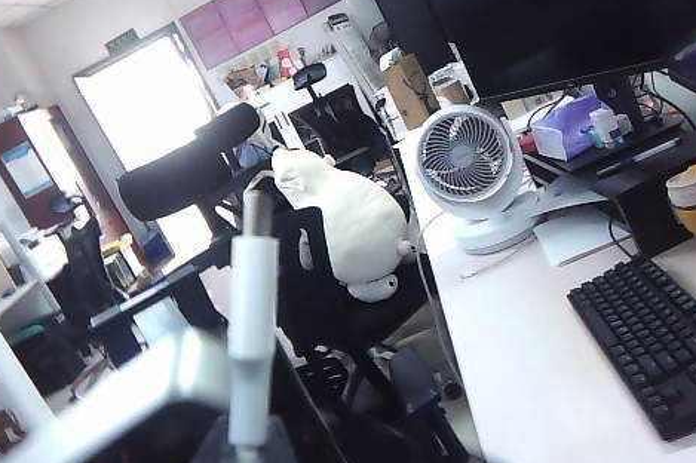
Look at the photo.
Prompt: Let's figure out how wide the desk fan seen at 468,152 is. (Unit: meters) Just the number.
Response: 0.208

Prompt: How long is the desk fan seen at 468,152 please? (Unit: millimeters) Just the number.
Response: 319

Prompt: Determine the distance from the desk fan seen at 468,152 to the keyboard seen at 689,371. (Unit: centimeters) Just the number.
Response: 73.2

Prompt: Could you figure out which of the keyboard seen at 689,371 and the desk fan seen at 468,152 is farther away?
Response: desk fan

